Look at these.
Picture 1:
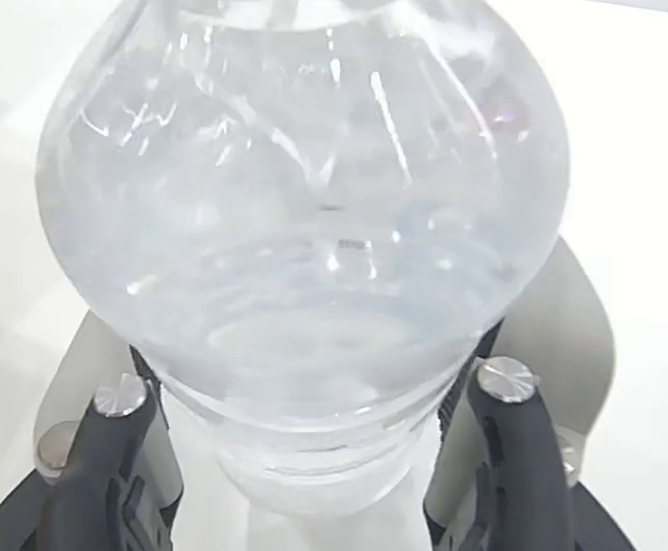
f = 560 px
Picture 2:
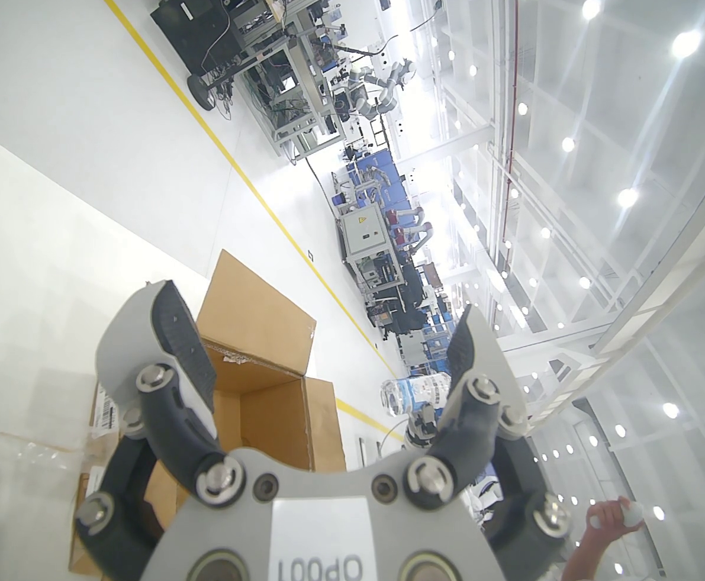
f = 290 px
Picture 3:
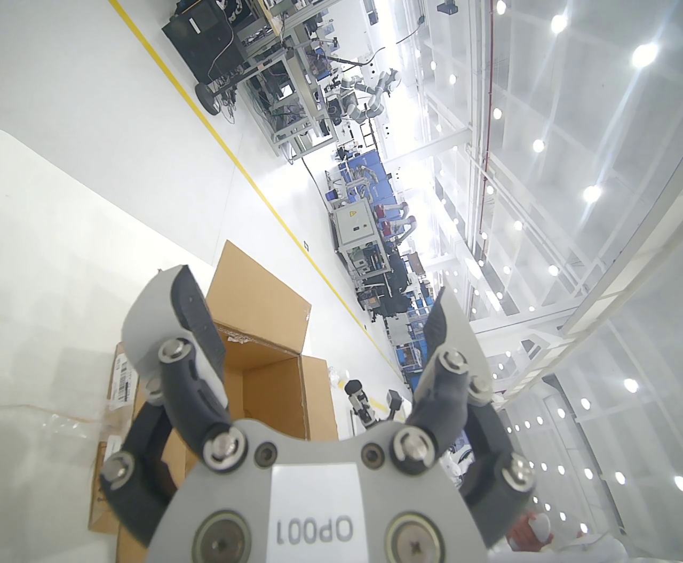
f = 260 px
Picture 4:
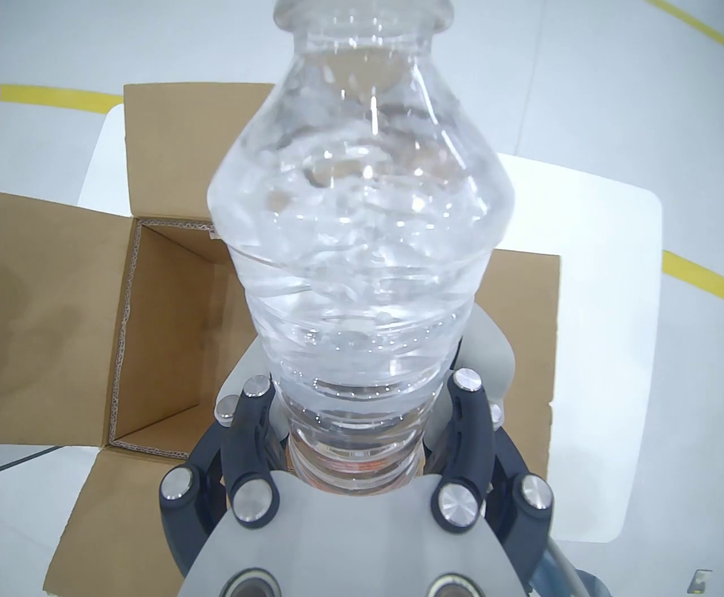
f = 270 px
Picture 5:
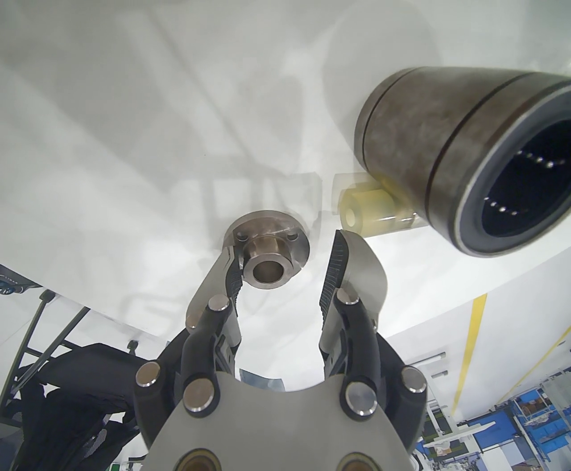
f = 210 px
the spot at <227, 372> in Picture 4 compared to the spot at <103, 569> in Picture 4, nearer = spot at <103, 569> in Picture 4
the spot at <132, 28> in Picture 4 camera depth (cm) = 110
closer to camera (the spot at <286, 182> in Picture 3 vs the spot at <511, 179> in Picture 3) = spot at <286, 182> in Picture 3
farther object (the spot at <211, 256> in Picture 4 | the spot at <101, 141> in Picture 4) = spot at <101, 141> in Picture 4
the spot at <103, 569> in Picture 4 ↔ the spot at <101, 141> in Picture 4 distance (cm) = 62
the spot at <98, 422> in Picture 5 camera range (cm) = 86
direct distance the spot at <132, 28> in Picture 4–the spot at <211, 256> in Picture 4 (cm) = 164
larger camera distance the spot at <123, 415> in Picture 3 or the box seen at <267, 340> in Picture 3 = box seen at <267, 340> in Picture 3
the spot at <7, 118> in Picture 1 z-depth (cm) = 28
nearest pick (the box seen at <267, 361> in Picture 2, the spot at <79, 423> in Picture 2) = spot at <79, 423> in Picture 2
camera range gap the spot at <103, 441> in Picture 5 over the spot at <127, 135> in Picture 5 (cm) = 75
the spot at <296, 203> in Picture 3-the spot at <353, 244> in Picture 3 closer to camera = spot at <296, 203> in Picture 3
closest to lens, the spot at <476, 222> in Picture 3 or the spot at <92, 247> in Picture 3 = spot at <92, 247> in Picture 3
